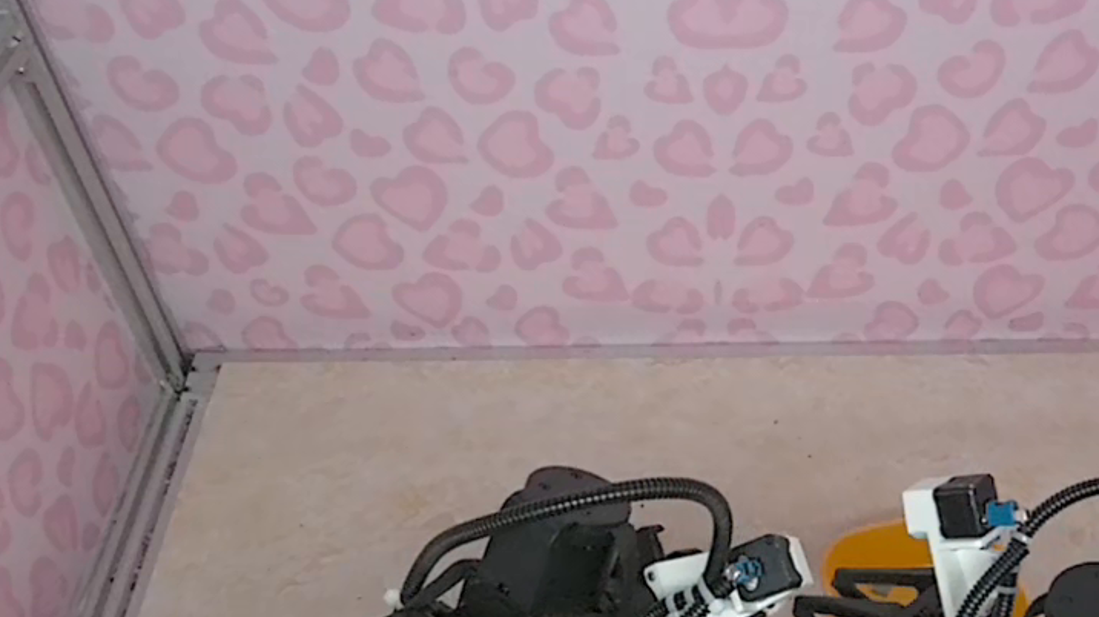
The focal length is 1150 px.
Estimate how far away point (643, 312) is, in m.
1.236
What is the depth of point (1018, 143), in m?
1.083
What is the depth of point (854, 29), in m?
0.997
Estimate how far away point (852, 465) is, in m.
1.141
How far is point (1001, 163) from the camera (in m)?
1.099
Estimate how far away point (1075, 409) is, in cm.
119.7
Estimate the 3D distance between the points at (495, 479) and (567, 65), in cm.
39.5
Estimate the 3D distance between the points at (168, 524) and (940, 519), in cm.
78.2
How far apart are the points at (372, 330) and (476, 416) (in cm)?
16.4
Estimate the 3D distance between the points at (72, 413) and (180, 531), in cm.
15.2
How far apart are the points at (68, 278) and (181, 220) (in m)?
0.118
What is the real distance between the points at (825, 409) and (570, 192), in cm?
33.8
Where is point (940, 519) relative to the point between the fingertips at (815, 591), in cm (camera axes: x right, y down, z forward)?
6.0, -5.3, -8.9
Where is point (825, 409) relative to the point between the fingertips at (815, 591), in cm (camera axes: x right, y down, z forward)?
6.8, -13.5, 43.5
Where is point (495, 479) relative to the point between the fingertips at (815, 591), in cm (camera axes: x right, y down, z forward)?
-26.5, -6.4, 37.8
